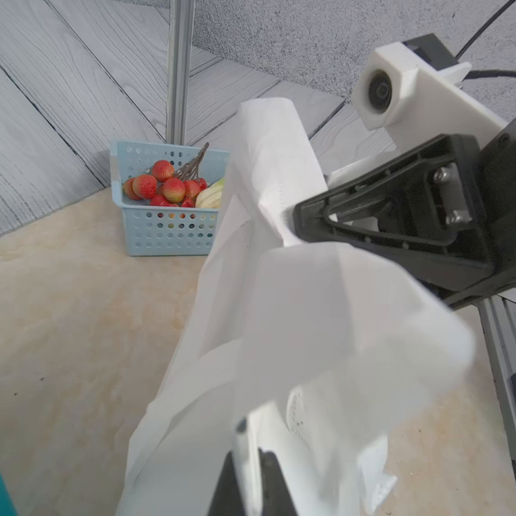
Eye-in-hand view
How far away along the pointing direction is the blue basket @ (163, 230) from the gripper fingertips, in millimeters?
343 mm

How far should the hand move laterally to line up with the blue basket @ (163, 230), in millimeters?
left by 104 mm

